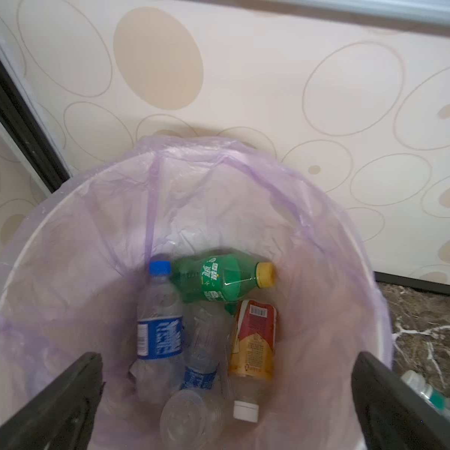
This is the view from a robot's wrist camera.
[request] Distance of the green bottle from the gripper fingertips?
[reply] around 26 cm
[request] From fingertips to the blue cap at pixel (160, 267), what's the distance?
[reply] around 28 cm
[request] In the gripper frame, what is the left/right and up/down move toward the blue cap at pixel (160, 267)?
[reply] 9 cm left and 12 cm down
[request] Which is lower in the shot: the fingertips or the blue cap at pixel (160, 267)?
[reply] the fingertips
